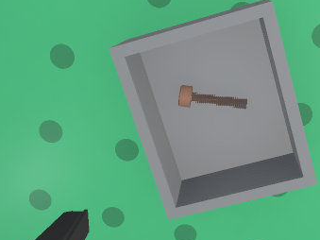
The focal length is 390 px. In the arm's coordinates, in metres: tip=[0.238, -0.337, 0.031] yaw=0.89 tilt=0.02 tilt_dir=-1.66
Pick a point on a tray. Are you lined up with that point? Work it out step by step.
Tray: at (217, 136)
Where the gripper would land: (220, 106)
Gap right in the image ≈ -0.001 m
Gap up in the image ≈ -0.018 m
Image right, in the arm's axes = (cos(yaw), sin(yaw)) = (cos(0.89), sin(0.89)) = (0.629, 0.777)
Image up, in the arm's axes = (-sin(yaw), cos(yaw)) = (-0.777, 0.629)
Move = gap right × image right + gap up × image up = -0.001 × (0.629, 0.777) + (-0.018) × (-0.777, 0.629) = (0.013, -0.012) m
Goal = tip + move = (0.238, -0.337) + (0.013, -0.012) = (0.251, -0.349) m
Length of the move = √(0.013² + (-0.012)²) = 0.018 m
Lined up (within 0.02 m)? 0.018 < 0.02, so yes
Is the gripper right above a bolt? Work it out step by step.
Bolt: at (207, 98)
Where the gripper would land: (220, 106)
Gap right in the image ≈ -0.006 m
Gap up in the image ≈ 0.006 m
Image right, in the arm's axes = (cos(yaw), sin(yaw)) = (cos(0.89), sin(0.89)) = (0.629, 0.777)
Image up, in the arm's axes = (-sin(yaw), cos(yaw)) = (-0.777, 0.629)
Move = gap right × image right + gap up × image up = -0.006 × (0.629, 0.777) + 0.006 × (-0.777, 0.629) = (-0.008, -0.001) m
Goal = tip + move = (0.238, -0.337) + (-0.008, -0.001) = (0.230, -0.338) m
Length of the move = √((-0.008)² + (-0.001)²) = 0.008 m
Lined up (within 0.02 m)? 0.008 < 0.02, so yes
